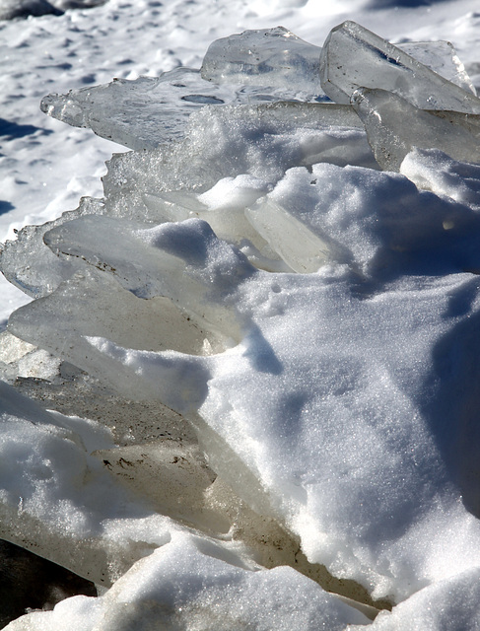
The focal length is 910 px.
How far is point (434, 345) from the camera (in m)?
0.86
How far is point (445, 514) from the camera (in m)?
0.81
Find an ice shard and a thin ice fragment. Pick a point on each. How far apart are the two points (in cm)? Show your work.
Ice shard: at (137, 107), depth ≈ 133.2 cm
Thin ice fragment: at (264, 60), depth ≈ 141.1 cm
Offset across the image ≈ 21.0 cm
Depth offset = 141.1 - 133.2 = 7.9 cm
Total distance = √(offset across the image² + depth offset²) = √(21.0² + 7.9²) = 22.4 cm
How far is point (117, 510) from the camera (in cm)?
86.4
